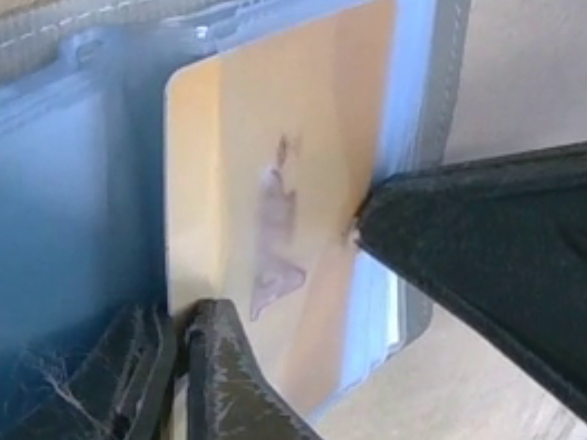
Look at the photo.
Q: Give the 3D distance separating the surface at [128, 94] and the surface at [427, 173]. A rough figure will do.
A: It's about 0.07 m.
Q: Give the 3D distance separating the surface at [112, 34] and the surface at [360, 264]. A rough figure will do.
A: It's about 0.08 m.
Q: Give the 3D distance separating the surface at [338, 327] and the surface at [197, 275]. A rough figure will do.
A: It's about 0.05 m.
